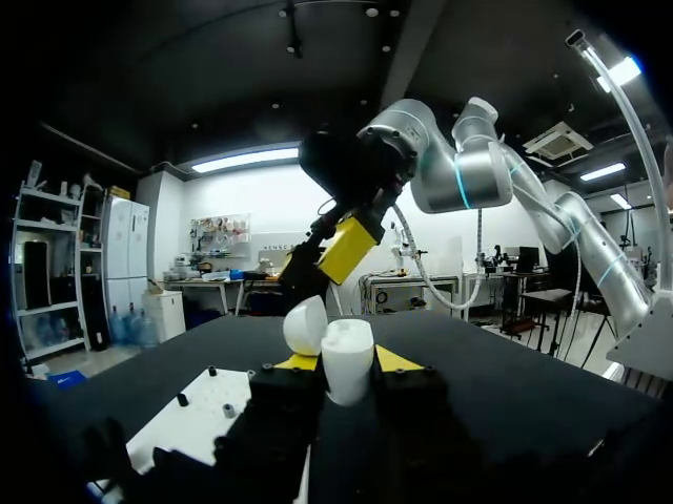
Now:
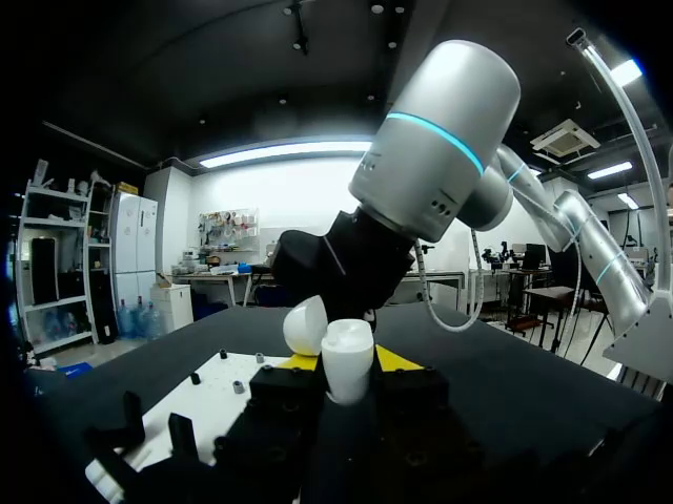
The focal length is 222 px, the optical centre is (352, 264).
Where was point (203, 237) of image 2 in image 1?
[195, 243]
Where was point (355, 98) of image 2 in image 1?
[345, 104]
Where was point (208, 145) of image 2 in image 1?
[201, 149]
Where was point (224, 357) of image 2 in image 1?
[213, 374]
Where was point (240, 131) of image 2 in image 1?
[232, 136]
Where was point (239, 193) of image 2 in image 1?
[231, 199]
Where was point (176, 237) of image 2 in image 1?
[167, 243]
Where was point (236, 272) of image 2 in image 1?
[227, 279]
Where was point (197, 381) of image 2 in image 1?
[184, 403]
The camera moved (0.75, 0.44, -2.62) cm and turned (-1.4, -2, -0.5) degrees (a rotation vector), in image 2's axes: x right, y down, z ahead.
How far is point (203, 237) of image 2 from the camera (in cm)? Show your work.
Same point in image 1: (195, 243)
Lens distortion: too large to triangulate
Depth ≈ 307.2 cm
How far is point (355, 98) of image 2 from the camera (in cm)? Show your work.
Same point in image 1: (345, 104)
Lens distortion: too large to triangulate
Depth ≈ 252.7 cm
